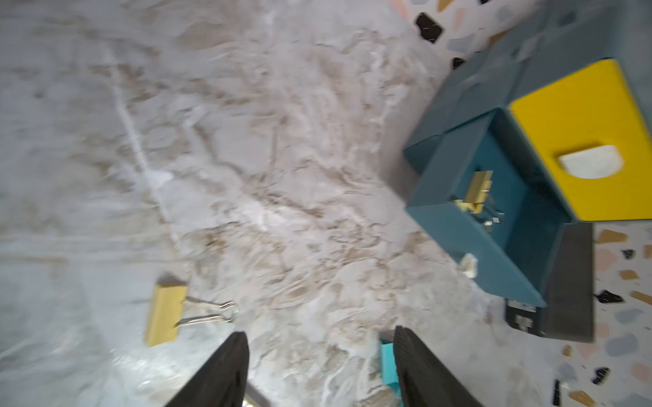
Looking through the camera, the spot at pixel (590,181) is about 230 millimetres away.
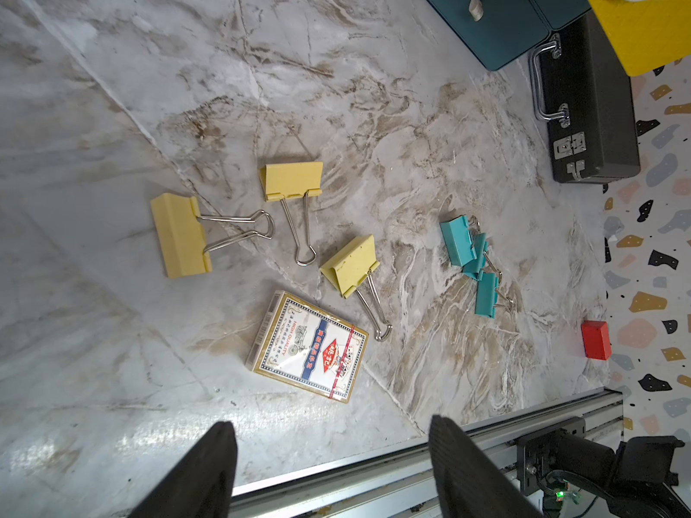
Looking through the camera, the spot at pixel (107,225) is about 174 millimetres away.
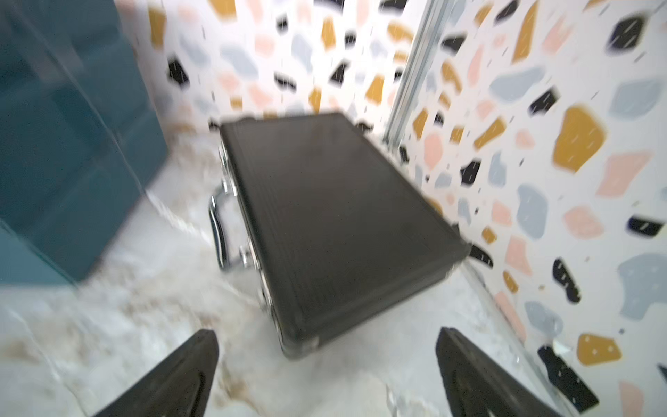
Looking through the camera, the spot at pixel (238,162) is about 273 millimetres away.
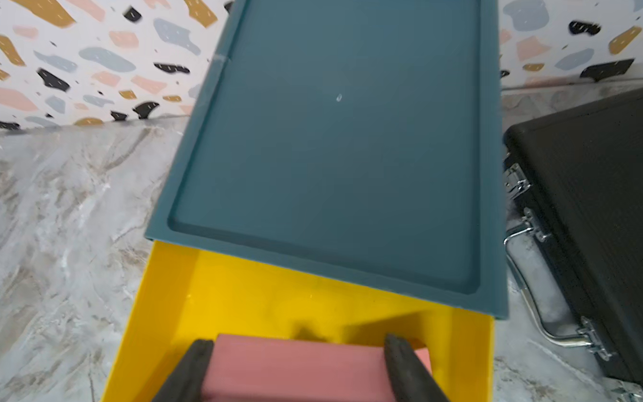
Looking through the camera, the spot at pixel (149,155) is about 448 millimetres away.
